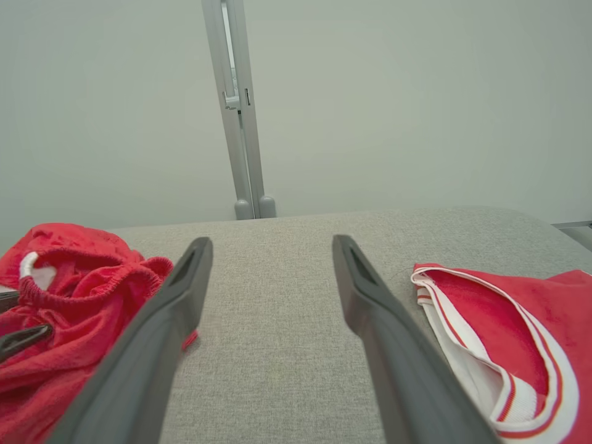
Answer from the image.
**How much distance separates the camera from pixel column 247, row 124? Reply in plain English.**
The camera sees pixel column 247, row 124 at a depth of 63.0 cm.

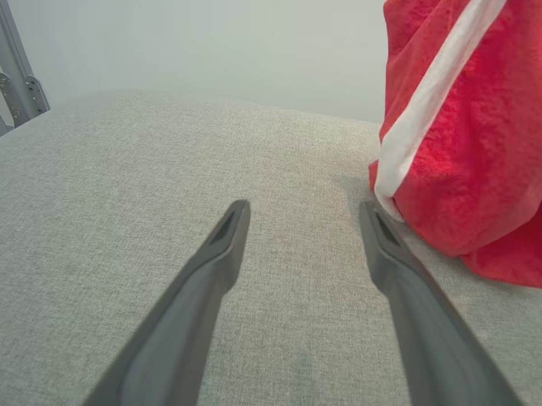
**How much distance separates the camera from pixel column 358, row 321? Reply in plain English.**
The camera sees pixel column 358, row 321 at a depth of 16.8 cm.

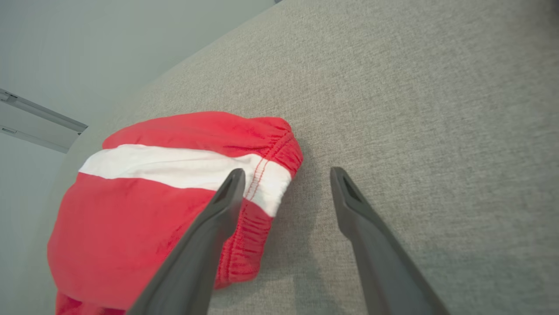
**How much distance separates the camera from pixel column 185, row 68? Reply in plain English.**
The camera sees pixel column 185, row 68 at a depth of 30.1 cm.

